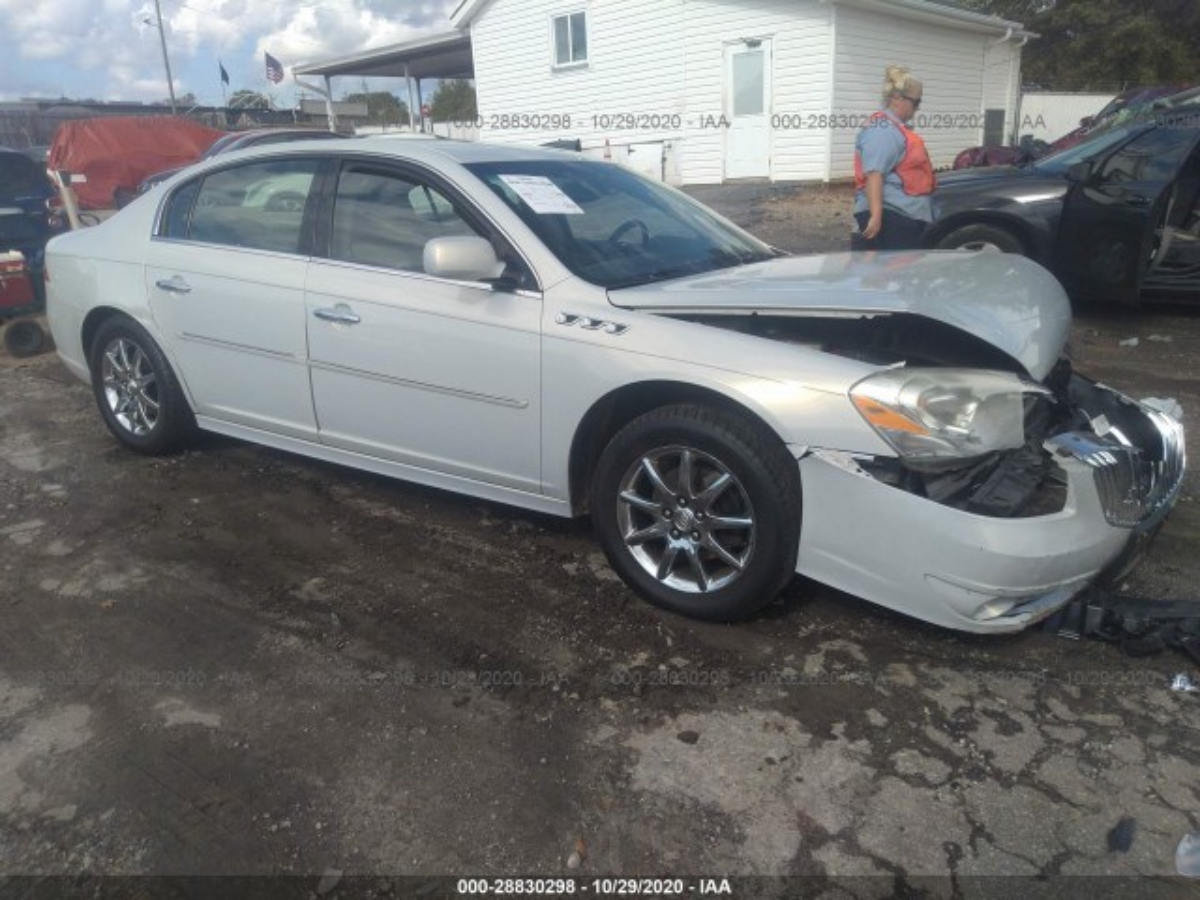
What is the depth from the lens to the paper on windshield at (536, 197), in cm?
363.1
